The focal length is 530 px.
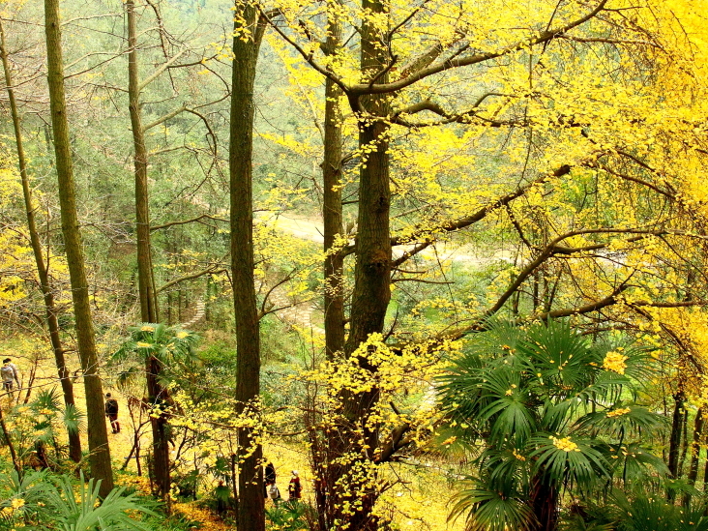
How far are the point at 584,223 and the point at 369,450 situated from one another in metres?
3.99

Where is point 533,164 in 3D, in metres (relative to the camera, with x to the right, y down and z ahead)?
(1.78, -1.00, 5.23)

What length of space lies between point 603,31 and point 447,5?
4.77 ft

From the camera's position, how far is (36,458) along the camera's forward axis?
7464 mm

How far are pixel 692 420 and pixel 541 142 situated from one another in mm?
10052

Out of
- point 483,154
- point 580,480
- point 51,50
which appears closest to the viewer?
point 580,480

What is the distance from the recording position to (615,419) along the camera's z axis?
3.60 m

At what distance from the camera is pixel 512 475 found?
3.61 meters

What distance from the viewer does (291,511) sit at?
6.47 meters

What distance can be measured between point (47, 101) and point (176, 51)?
2.44 meters

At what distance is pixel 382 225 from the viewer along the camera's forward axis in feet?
16.7

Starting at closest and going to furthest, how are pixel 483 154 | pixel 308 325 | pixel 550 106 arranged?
pixel 550 106
pixel 483 154
pixel 308 325

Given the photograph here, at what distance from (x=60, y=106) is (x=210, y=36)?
9099 millimetres

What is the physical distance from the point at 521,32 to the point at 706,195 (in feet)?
6.31

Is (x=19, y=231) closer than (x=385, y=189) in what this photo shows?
No

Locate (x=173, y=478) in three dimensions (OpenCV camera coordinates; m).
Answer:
(-2.72, 3.19, 8.08)

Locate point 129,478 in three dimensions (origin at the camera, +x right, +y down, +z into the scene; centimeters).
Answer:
(-353, 333, 842)

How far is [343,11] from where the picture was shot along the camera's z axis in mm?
4391

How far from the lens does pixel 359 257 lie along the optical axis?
520 cm

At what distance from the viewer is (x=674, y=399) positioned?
688 cm

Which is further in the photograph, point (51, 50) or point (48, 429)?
point (48, 429)

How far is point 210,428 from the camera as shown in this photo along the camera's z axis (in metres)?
5.91

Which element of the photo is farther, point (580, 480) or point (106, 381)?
point (106, 381)
